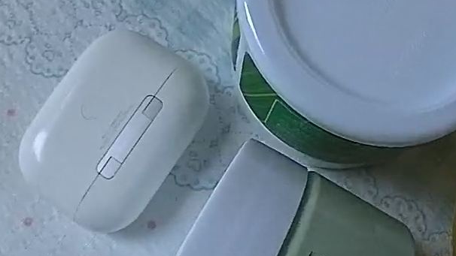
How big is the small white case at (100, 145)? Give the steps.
Real span: about 5.6 cm
Opposite edges: (58, 208), (167, 49)
Apparent span = sqrt((167 - 58)^2 + (208 - 49)^2) = 193 px
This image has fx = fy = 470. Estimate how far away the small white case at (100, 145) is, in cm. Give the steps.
Distance from the camera = focal length * real span / apparent span = 470 * 5.6 / 193 = 13.6 cm
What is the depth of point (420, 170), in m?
0.146
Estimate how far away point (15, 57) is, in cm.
14.3
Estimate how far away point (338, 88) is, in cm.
9.7
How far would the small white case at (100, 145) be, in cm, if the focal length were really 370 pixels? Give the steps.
Distance from the camera = focal length * real span / apparent span = 370 * 5.6 / 193 = 10.7 cm
